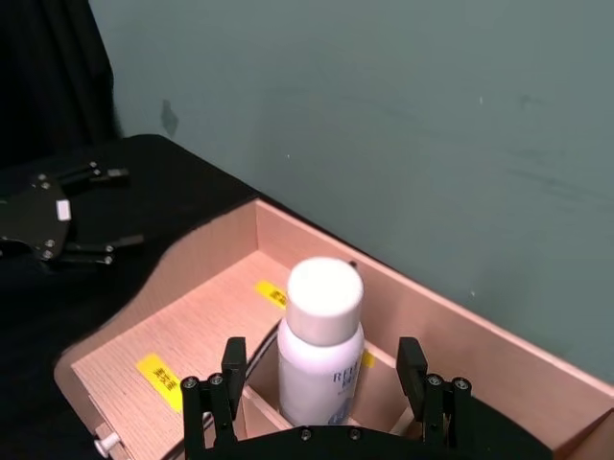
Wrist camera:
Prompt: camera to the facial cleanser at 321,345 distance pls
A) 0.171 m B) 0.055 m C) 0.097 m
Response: A

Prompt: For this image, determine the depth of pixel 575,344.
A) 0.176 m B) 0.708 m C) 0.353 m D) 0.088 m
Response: C

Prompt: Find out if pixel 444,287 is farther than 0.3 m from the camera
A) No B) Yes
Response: B

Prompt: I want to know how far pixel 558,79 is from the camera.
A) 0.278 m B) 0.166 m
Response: A

